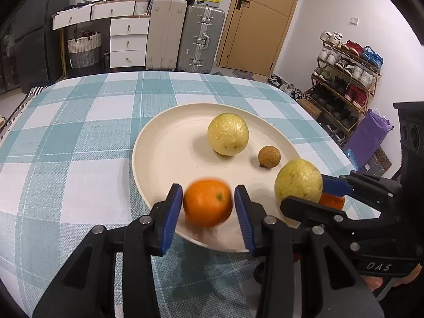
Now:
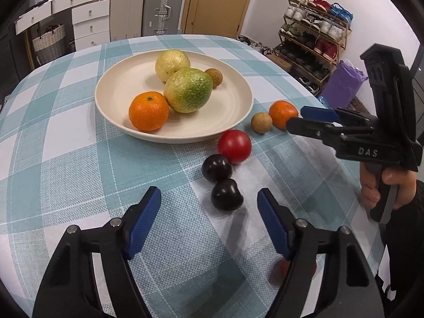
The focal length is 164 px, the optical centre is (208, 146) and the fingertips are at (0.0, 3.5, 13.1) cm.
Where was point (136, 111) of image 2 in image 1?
[198, 205]
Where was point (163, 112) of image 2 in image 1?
[224, 211]
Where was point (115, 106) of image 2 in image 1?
[156, 176]
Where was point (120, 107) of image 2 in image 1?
[161, 179]
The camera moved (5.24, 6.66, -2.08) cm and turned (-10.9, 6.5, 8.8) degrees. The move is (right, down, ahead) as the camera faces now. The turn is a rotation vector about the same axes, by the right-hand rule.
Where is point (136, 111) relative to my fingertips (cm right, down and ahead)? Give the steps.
Same point in image 1: (198, 205)
Lens distortion: too large to triangulate
Estimated depth ≈ 15.8 cm
Right of the camera ≈ -7.6 cm
Down from the camera ≈ -3.6 cm
Offset = (right, down, depth) − fingertips = (-7.6, -3.6, 15.8) − (0.0, 3.5, 13.1) = (-7.6, -7.1, 2.7) cm
Between the fingers? no
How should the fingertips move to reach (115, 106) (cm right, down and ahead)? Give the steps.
Same point in image 1: (156, 176)
Lens distortion: too large to triangulate
Estimated depth ≈ 19.4 cm
Right of the camera ≈ -12.7 cm
Down from the camera ≈ -5.4 cm
Offset = (right, down, depth) − fingertips = (-12.7, -5.4, 19.4) − (0.0, 3.5, 13.1) = (-12.7, -8.9, 6.3) cm
Between the fingers? no
